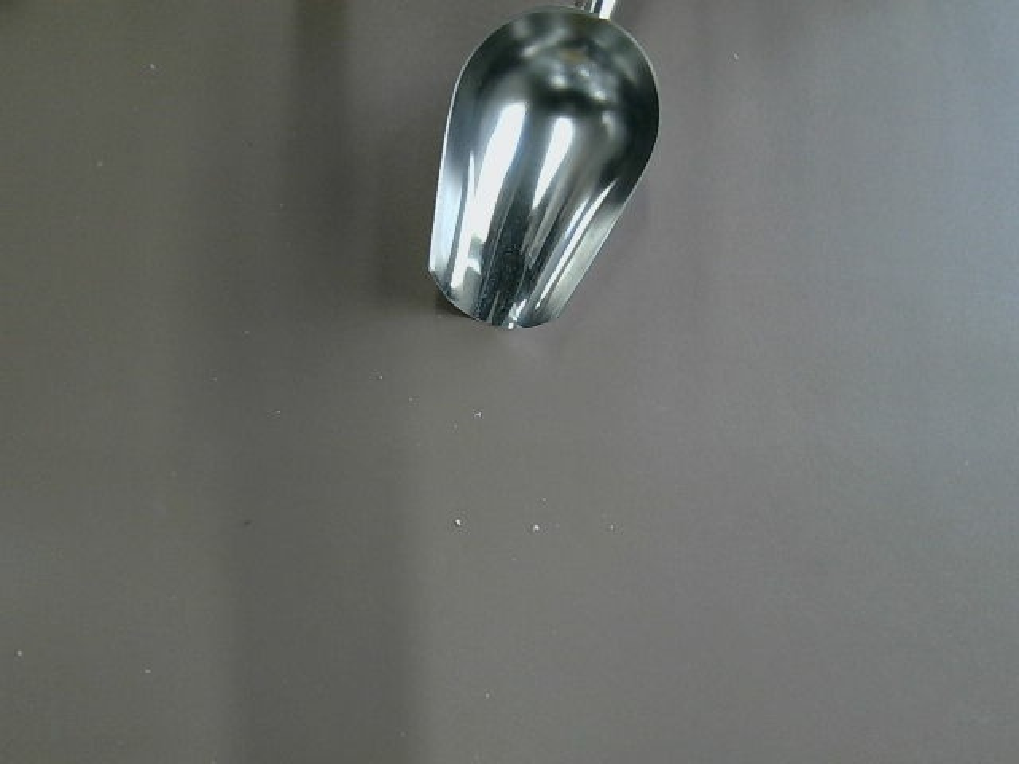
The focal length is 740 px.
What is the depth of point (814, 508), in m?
0.37
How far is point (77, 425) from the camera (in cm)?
37.2
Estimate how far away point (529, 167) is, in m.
0.35
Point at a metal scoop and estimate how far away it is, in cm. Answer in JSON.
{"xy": [553, 112], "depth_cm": 35.3}
